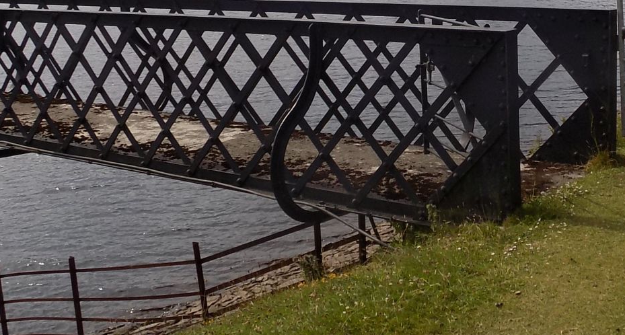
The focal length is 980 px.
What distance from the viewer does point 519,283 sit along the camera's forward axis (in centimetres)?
715

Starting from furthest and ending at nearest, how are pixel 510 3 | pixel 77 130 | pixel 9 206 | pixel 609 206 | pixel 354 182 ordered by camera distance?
pixel 510 3, pixel 9 206, pixel 77 130, pixel 354 182, pixel 609 206

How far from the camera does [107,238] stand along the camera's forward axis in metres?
20.1

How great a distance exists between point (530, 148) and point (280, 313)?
32.6 feet

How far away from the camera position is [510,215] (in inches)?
342

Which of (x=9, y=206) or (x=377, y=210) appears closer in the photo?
(x=377, y=210)

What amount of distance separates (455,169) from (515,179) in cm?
72

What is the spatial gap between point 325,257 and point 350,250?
42cm

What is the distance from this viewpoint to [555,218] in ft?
28.3

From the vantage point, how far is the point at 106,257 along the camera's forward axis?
1898 cm

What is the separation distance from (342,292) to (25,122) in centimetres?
974

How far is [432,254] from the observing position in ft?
25.8

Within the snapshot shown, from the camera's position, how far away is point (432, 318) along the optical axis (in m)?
6.73

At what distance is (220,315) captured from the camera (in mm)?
11688

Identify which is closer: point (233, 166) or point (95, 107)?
point (233, 166)

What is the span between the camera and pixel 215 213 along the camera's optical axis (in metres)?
20.7

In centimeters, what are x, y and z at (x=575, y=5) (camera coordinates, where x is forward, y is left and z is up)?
(4080, -1121, 693)

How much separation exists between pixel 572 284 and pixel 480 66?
240 centimetres

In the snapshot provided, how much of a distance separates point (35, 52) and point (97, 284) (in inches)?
215

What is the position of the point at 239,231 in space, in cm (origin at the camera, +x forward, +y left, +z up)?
(1907, 134, -121)

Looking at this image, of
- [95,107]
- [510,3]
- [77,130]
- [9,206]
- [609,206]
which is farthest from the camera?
[510,3]

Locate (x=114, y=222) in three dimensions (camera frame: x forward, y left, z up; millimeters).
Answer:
(21169, 4014, -1118)

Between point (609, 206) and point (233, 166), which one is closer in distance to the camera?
point (609, 206)
